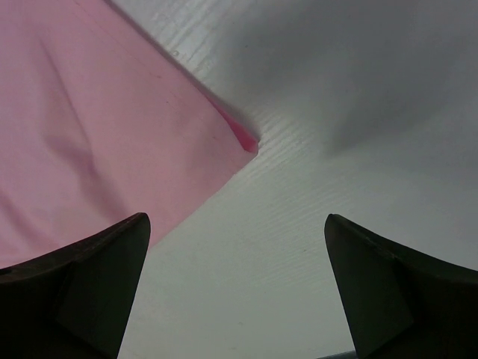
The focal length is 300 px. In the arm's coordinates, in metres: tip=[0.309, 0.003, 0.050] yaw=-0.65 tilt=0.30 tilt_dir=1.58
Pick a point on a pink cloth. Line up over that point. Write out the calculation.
Pink cloth: pixel (110, 137)
Where the gripper would land: (245, 166)
Error right in the picture ≈ -0.089 m
Error up in the picture ≈ 0.011 m
Picture right, in the arm's axes = (cos(yaw), sin(yaw)) = (cos(-0.65), sin(-0.65)) = (0.796, -0.605)
Picture up, in the arm's axes = (-sin(yaw), cos(yaw)) = (0.605, 0.796)
Move = error right × picture right + error up × picture up = -0.089 × (0.796, -0.605) + 0.011 × (0.605, 0.796) = (-0.064, 0.063) m
Goal = tip + move = (0.309, 0.003) + (-0.064, 0.063) = (0.245, 0.066) m
Length of the move = √((-0.064)² + 0.063²) = 0.090 m
Already lined up (within 0.02 m)? 0.090 ≥ 0.02, so no
